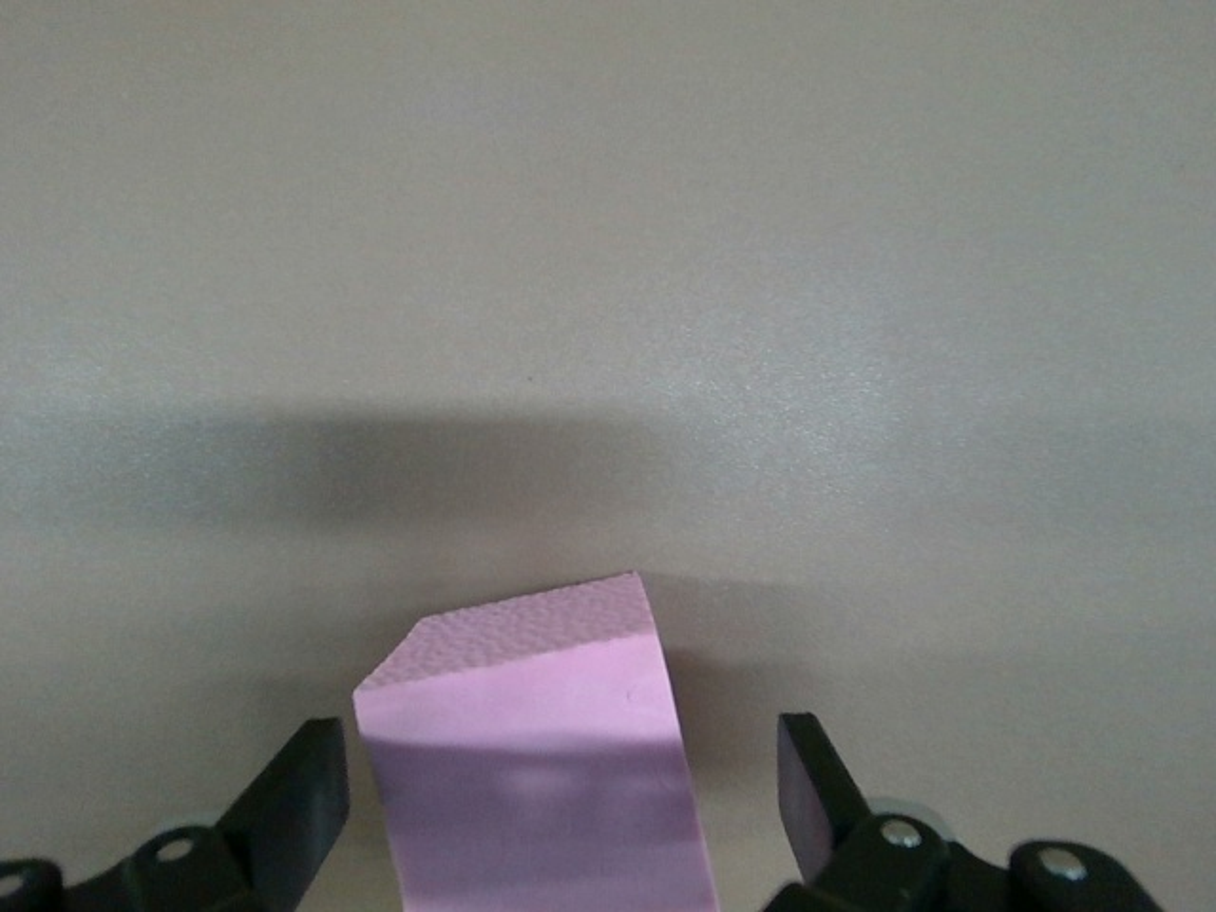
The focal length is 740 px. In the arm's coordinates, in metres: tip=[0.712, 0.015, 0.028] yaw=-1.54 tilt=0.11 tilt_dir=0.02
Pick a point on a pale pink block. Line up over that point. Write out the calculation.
Pale pink block: at (521, 726)
Going straight down, the gripper lands at: (564, 726)
Gap right in the image ≈ -0.007 m
Gap up in the image ≈ 0.010 m
Image right, in the arm's axes = (cos(yaw), sin(yaw)) = (cos(-1.54), sin(-1.54)) = (0.031, -1.000)
Image up, in the arm's axes = (-sin(yaw), cos(yaw)) = (1.000, 0.031)
Move = gap right * image right + gap up * image up = -0.007 * (0.031, -1.000) + 0.010 * (1.000, 0.031) = (0.010, 0.007) m
New position = tip + move = (0.712, 0.015) + (0.010, 0.007) = (0.722, 0.022) m
Distance to move = sqrt(0.010^2 + 0.007^2) = 0.012 m
Already lined up (within 0.02 m)? 0.012 < 0.02, so yes
